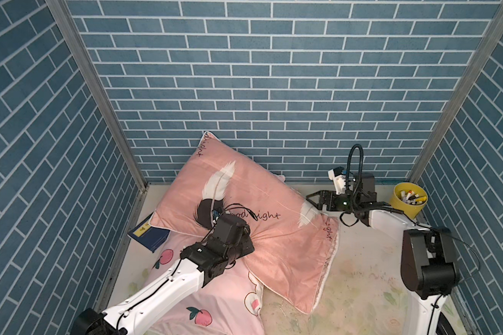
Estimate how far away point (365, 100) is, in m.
0.97
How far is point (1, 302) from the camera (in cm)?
59.8
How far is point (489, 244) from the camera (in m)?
0.84
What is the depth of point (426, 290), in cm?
56.8
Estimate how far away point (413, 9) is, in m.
0.77
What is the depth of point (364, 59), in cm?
86.8
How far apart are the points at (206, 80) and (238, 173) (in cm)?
31.8
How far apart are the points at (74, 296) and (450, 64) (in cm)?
134.9
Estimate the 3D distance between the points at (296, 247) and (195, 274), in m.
0.44
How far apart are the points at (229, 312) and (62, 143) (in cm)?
66.5
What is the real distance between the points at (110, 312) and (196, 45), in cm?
75.9
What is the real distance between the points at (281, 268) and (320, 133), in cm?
54.2
